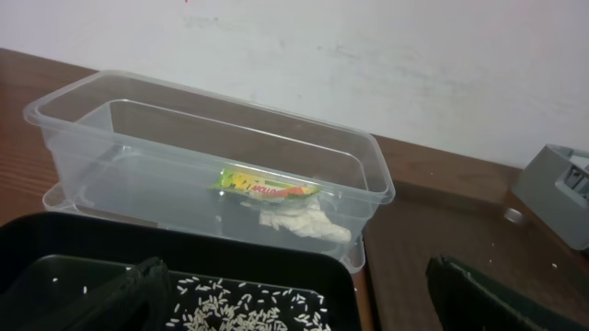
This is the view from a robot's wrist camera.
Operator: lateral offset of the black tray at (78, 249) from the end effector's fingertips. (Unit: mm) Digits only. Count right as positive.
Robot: -180
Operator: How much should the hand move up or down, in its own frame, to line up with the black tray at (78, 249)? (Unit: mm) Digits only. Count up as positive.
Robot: -97
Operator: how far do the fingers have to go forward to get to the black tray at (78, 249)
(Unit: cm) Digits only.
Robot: 11.8
